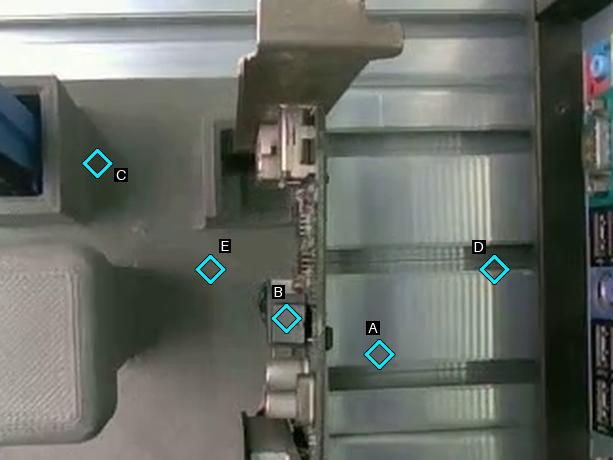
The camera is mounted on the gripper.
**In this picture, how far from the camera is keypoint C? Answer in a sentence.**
From the lens, keypoint C is about 24.2 centimetres away.

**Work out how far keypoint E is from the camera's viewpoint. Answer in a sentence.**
The estimated depth of keypoint E from the camera is 24.5 centimetres.

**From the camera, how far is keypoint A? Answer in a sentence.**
Keypoint A lies at roughly 25.7 centimetres from the camera.

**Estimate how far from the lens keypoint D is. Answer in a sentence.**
Keypoint D lies at roughly 26.3 centimetres from the camera.

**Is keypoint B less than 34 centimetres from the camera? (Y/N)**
Y

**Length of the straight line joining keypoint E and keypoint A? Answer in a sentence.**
Keypoint E and keypoint A are 6.5 centimetres apart.

